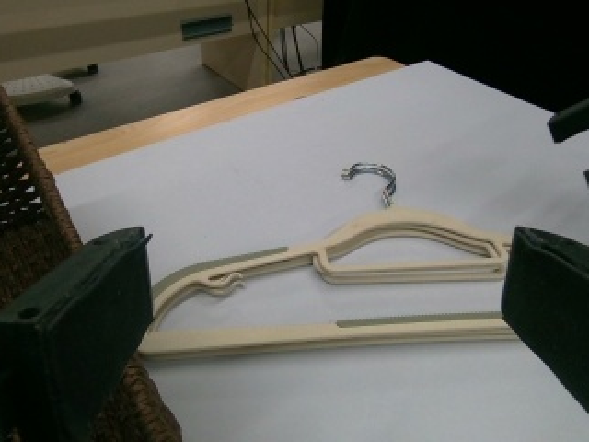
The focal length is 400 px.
Which one's further back, the point at column 356, row 161 or the point at column 440, row 325?
A: the point at column 356, row 161
B: the point at column 440, row 325
Answer: A
Is the point at column 137, row 172 more remote from the camera than the point at column 59, row 46?
A: Yes
B: No
Answer: B
the depth at the point at column 126, row 30?
A: 133.2 centimetres
B: 88.5 centimetres
Answer: A
Check whether the distance from the camera to the point at column 311, row 48 is below 150 centimetres.
A: No
B: Yes
Answer: A
